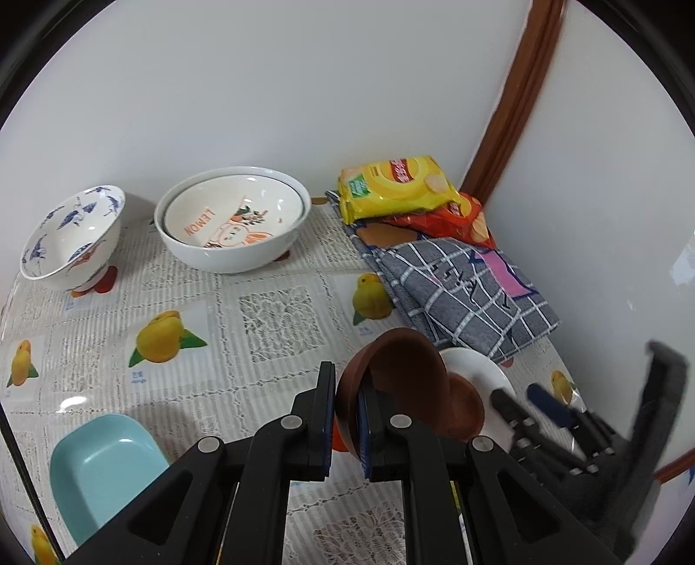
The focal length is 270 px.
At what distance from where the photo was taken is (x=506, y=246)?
0.54 metres

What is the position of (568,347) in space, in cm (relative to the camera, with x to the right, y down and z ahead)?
(48.4, 9.6, 41.5)

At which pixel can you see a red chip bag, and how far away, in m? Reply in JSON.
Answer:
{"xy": [456, 217], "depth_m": 0.395}

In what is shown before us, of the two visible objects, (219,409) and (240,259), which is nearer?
(219,409)

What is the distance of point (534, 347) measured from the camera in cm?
33.9

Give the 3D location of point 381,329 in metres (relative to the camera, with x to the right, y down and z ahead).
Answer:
(0.043, 0.030, 0.298)

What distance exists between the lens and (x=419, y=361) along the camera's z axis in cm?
13.0

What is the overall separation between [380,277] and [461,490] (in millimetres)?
289

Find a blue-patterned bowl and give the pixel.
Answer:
(72, 239)

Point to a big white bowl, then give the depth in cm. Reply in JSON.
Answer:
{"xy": [235, 222], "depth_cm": 33.9}

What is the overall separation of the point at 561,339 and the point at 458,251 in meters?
0.36

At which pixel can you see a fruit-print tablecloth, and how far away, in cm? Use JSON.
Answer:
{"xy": [269, 313], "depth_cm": 27.4}

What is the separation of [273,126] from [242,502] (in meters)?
0.42

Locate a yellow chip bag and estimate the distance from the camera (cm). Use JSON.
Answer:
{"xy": [395, 187], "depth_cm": 36.2}

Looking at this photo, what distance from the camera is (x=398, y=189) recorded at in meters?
0.36

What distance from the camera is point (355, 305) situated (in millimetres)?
310

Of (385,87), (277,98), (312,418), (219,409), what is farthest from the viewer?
(385,87)

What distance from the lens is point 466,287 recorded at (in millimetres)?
332

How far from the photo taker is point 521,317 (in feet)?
1.09

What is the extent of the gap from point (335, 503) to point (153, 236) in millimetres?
398

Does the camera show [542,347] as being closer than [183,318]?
No

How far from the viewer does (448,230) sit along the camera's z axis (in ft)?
1.32

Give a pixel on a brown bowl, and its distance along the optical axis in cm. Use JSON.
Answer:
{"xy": [400, 378], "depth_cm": 13.5}
